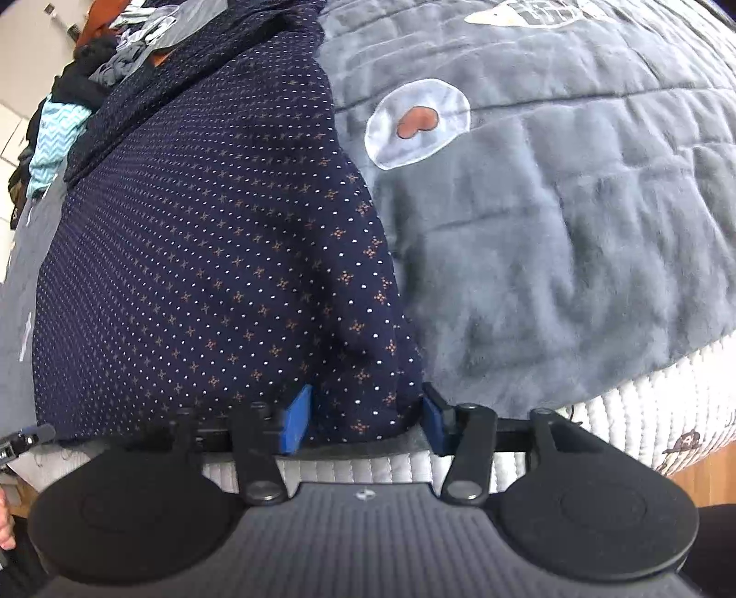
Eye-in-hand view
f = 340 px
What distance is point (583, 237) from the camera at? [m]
~0.130 m
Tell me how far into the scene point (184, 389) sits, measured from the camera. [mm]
~168 mm
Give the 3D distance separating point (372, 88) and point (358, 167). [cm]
~6.8 cm
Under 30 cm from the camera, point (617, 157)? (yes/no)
Yes
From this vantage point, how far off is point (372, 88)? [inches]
~7.7 in
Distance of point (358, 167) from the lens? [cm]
~18.6 cm
